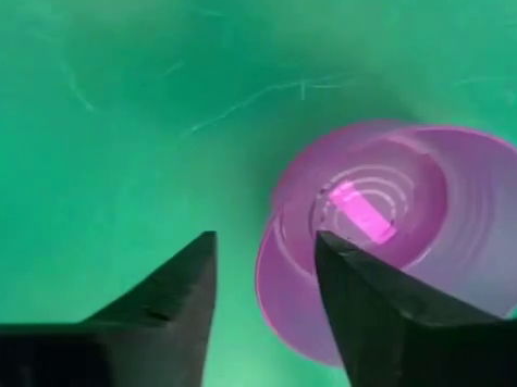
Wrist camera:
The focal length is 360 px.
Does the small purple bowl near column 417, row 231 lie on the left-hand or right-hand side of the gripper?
right
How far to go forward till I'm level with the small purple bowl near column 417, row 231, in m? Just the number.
0.065
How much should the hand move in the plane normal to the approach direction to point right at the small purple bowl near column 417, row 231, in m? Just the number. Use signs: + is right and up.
[0.078, -0.026]
